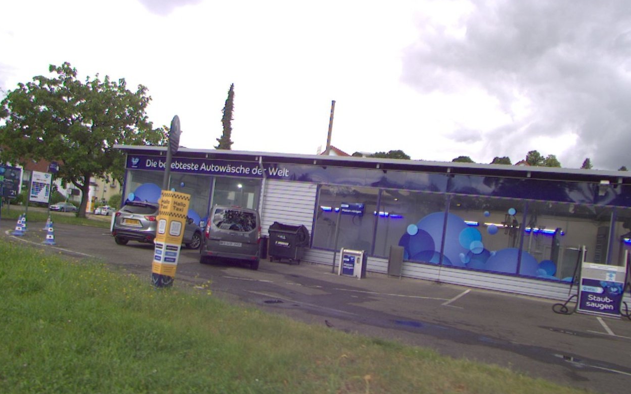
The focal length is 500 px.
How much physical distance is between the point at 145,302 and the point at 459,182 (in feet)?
44.7

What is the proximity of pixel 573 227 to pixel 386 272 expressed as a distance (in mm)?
8185

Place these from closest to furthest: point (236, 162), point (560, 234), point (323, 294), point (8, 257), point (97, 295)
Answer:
point (97, 295) → point (8, 257) → point (323, 294) → point (560, 234) → point (236, 162)

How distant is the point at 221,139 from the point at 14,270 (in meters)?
45.8

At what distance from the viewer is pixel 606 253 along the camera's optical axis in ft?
61.5

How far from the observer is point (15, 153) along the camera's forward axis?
32160mm

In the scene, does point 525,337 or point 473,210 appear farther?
point 473,210

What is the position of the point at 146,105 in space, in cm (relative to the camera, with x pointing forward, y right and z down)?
(3429, -1161, -595)

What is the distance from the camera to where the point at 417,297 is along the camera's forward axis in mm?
13238

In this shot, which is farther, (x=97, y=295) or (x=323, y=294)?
(x=323, y=294)

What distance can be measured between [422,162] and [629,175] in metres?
6.04

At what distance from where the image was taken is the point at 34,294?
5.77 m

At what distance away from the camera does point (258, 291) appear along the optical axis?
10317 mm

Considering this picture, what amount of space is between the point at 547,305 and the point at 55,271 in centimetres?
1354

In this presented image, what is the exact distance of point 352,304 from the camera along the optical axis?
1032cm

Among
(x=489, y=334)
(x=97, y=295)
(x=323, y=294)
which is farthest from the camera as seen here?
(x=323, y=294)

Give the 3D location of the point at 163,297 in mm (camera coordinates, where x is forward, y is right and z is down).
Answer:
(6341, -1989, 1263)

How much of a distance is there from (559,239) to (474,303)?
18.0 feet

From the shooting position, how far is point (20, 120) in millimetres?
32448

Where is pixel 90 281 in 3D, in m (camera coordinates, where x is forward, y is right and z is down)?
(6.98, -3.24, 1.17)

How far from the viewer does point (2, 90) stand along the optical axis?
33735 mm

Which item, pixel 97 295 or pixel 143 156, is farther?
pixel 143 156

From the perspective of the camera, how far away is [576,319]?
1252 centimetres
